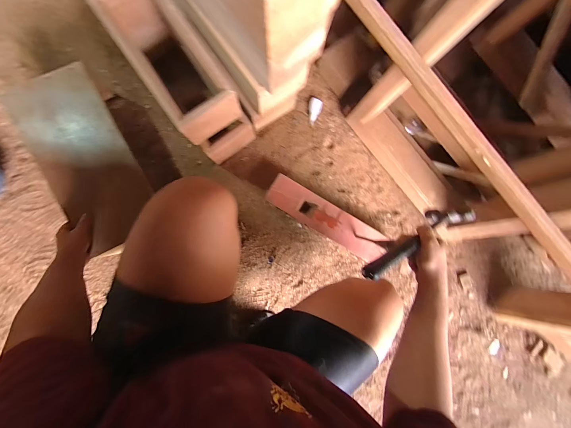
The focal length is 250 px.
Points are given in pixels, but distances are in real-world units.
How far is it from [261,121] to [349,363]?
2.133 feet

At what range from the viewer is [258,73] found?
521 mm

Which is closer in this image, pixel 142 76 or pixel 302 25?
pixel 302 25

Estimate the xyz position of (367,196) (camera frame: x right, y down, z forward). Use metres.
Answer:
(0.270, -0.058, 0.822)

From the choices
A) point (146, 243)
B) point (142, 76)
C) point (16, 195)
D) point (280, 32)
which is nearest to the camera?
point (146, 243)

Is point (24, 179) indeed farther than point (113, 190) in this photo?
Yes

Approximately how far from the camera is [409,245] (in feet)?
1.488

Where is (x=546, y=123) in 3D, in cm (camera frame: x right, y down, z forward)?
(76.4, -26.5, 72.8)

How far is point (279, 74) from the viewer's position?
50.3 centimetres

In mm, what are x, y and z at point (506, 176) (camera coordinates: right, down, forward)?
(439, -75, 495)

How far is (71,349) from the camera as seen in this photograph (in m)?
0.280

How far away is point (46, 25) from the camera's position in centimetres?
75.1

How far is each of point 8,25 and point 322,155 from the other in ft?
3.267

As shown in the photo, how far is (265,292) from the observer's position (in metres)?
0.803

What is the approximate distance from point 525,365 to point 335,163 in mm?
863

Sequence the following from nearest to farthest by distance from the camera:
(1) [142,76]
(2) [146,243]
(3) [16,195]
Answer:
(2) [146,243], (1) [142,76], (3) [16,195]

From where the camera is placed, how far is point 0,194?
72.9 cm

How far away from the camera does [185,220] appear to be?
1.140ft

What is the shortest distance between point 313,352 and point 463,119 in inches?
22.33

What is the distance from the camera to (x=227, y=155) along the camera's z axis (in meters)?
0.736

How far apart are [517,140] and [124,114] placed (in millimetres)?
1258

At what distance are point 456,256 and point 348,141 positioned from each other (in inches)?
20.36

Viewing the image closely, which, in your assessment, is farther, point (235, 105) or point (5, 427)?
point (235, 105)
